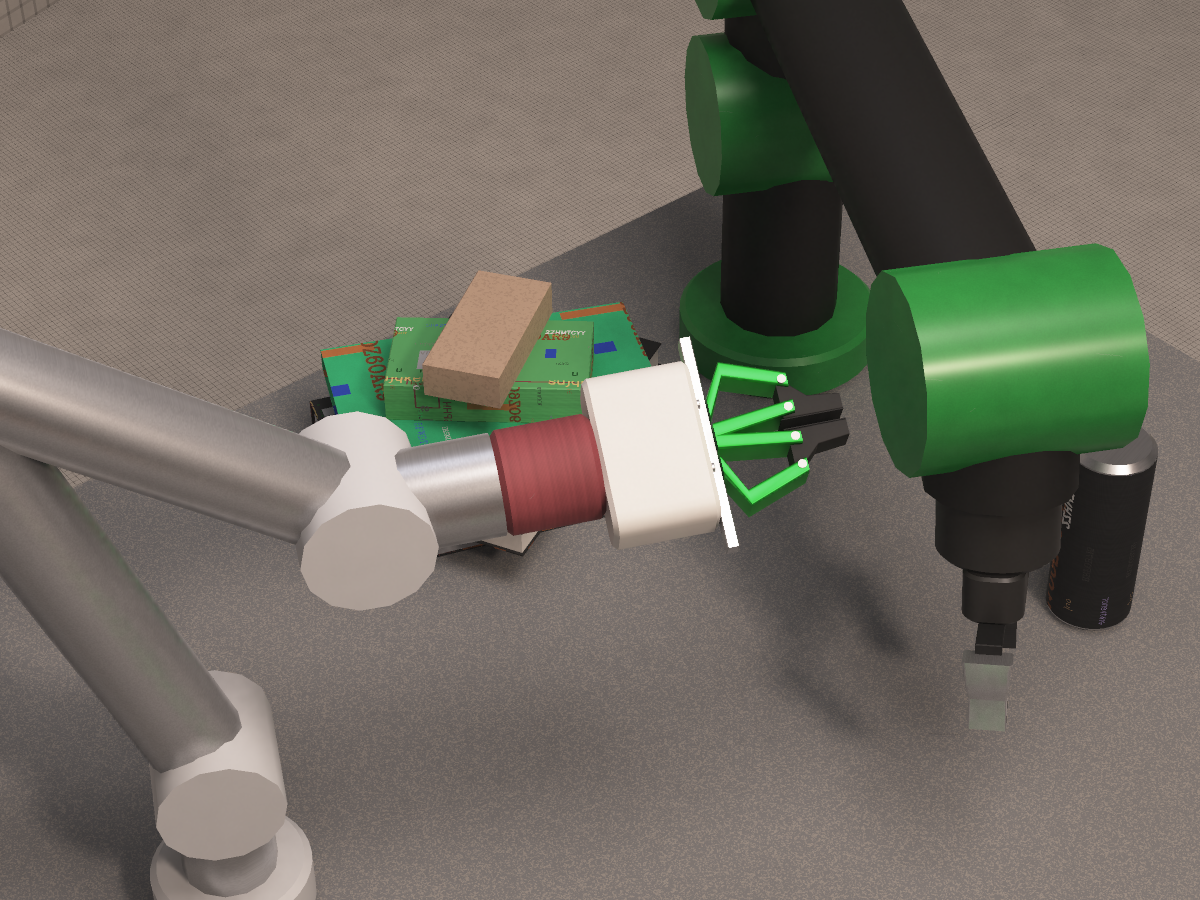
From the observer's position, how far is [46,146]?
3.631m

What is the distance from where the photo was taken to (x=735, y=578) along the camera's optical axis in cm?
154.1

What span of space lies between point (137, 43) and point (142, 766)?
2.629 metres

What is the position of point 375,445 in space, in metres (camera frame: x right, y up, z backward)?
(-0.111, 0.002, -1.185)

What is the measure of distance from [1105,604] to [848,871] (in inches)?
10.13

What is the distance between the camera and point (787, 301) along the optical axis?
1663 mm

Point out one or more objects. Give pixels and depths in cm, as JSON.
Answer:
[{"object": "box", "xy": [487, 339], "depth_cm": 153.6}]

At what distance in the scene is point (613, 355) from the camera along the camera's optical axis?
161.3 centimetres

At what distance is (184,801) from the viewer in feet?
4.036

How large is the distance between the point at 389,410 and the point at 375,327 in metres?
1.726

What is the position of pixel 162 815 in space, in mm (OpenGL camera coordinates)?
(-224, -187, -1233)

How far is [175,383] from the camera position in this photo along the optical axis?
3.177 m

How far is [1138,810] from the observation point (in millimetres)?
1386

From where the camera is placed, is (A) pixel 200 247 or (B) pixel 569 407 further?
(A) pixel 200 247

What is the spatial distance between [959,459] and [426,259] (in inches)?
87.95

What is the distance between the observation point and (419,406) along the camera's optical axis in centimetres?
155.3

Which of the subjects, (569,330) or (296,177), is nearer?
(569,330)

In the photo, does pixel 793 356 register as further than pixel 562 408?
Yes
